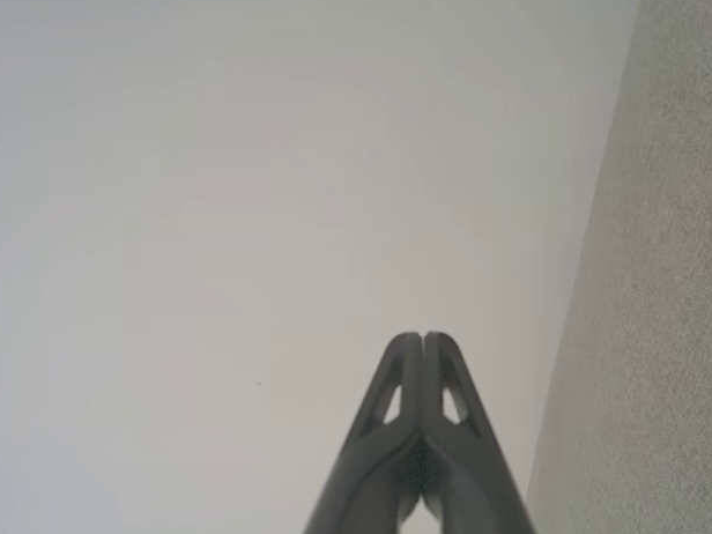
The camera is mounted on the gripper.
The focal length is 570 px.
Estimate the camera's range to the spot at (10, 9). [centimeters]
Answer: 46.5
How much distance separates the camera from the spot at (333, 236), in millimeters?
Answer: 571
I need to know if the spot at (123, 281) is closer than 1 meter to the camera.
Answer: yep
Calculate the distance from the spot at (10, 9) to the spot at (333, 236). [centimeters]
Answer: 32.4
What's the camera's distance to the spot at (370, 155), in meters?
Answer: 0.534
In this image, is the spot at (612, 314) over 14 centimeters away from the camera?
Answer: yep
